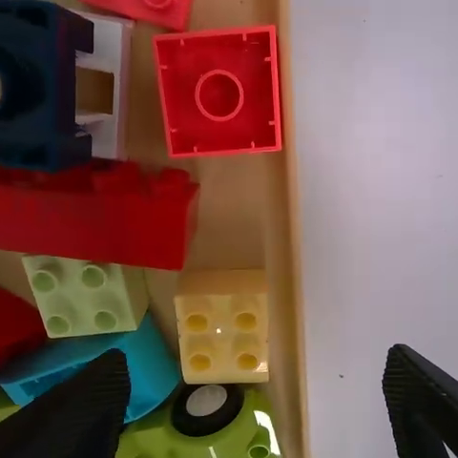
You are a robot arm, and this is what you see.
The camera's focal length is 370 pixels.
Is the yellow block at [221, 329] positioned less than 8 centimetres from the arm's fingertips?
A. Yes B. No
A
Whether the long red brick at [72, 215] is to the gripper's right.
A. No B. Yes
A
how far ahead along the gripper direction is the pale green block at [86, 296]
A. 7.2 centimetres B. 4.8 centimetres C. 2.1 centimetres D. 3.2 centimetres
D
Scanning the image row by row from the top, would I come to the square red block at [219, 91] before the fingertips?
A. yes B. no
A
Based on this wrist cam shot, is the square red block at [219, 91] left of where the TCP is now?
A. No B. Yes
B
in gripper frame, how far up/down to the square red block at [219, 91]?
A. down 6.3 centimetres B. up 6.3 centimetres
B
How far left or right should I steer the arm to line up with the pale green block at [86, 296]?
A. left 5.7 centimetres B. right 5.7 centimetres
A
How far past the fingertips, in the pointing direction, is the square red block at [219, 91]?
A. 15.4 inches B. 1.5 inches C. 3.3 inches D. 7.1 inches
B
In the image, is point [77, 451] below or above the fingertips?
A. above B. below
B
